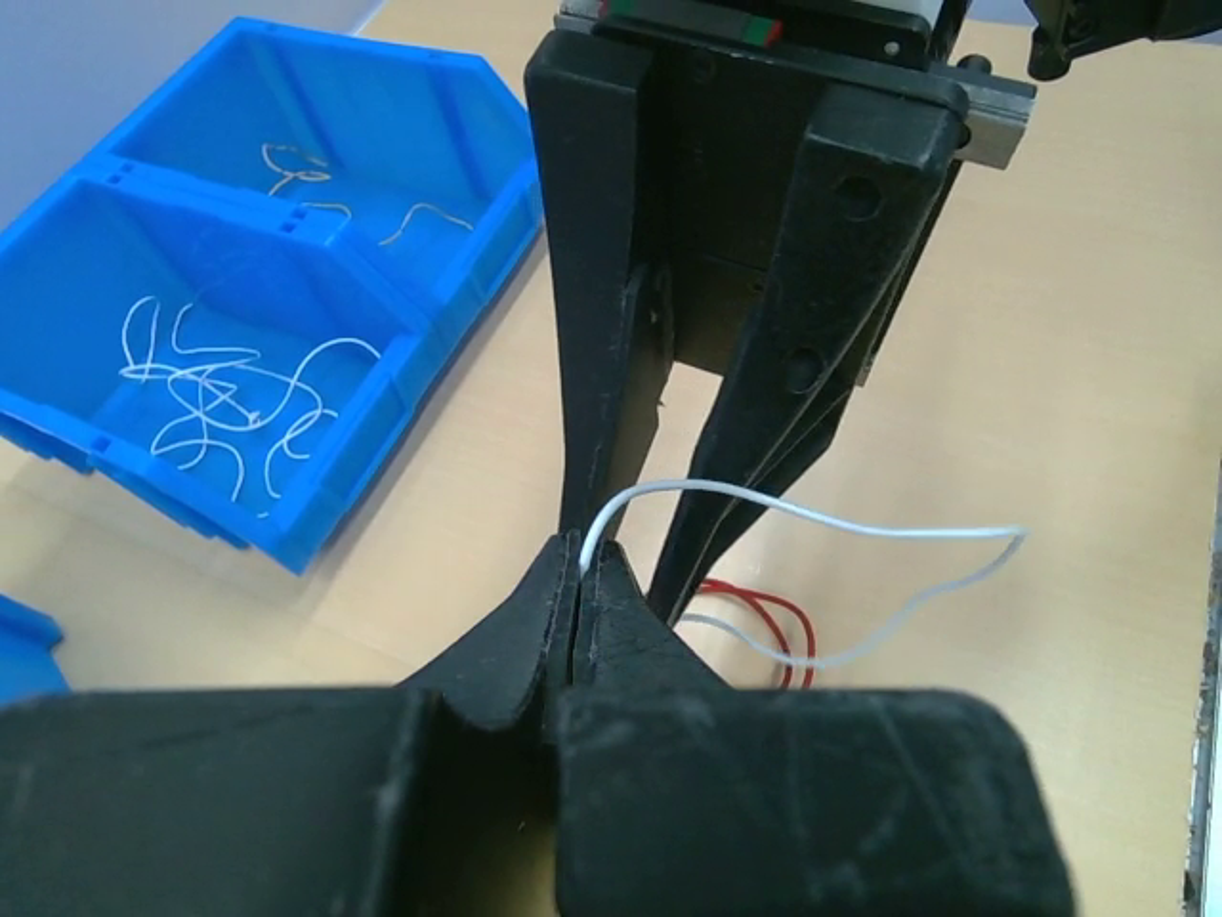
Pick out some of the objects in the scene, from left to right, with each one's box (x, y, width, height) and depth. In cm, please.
blue plastic bin: [0, 19, 542, 552], 50.1 cm
blue plastic bin: [0, 594, 69, 111], 39.5 cm

